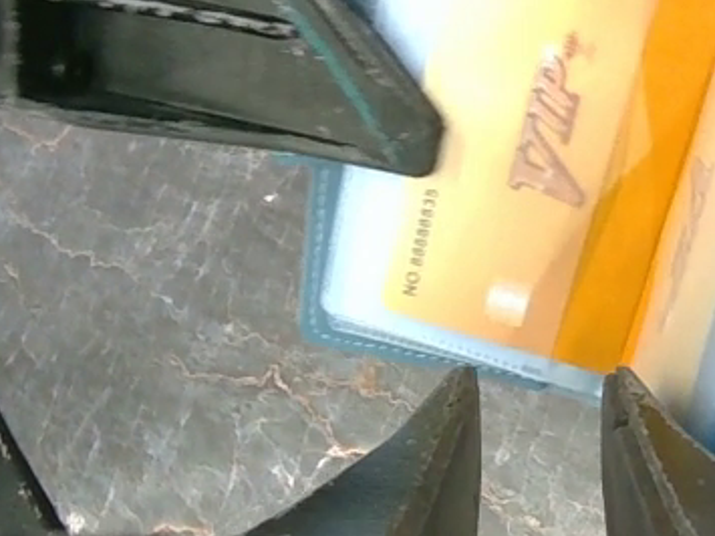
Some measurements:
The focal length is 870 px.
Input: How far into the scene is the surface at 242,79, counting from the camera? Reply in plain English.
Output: The distance from the camera to the surface at 242,79 comes out to 7.2 inches.
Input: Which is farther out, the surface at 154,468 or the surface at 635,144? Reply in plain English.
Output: Out of the surface at 154,468 and the surface at 635,144, the one further from the camera is the surface at 154,468.
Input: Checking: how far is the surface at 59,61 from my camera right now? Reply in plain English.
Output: The camera is separated from the surface at 59,61 by 7.3 inches.
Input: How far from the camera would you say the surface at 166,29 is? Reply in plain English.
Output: From the lens, the surface at 166,29 is about 7.2 inches away.
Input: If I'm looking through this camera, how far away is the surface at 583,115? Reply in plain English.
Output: The surface at 583,115 is at a depth of 6.7 inches.
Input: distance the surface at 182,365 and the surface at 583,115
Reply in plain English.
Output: The estimated distance from the surface at 583,115 to the surface at 182,365 is 10.1 inches.
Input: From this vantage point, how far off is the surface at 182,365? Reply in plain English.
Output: From the lens, the surface at 182,365 is about 15.3 inches away.
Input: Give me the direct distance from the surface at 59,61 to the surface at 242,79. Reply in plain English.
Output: Straight-line distance, the surface at 59,61 to the surface at 242,79: 1.3 inches.
